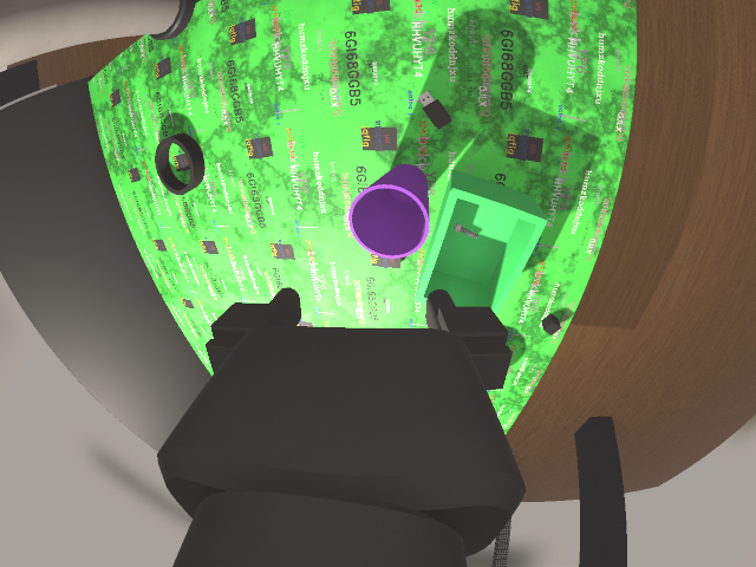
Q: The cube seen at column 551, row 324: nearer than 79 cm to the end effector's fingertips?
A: yes
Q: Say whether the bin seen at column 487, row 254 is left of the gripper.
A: no
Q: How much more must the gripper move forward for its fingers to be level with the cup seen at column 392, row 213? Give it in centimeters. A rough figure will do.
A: roughly 17 cm
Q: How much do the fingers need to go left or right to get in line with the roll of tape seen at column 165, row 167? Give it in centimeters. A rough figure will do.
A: left: 33 cm
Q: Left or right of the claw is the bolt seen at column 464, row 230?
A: right
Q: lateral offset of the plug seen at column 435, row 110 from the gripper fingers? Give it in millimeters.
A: right: 61 mm
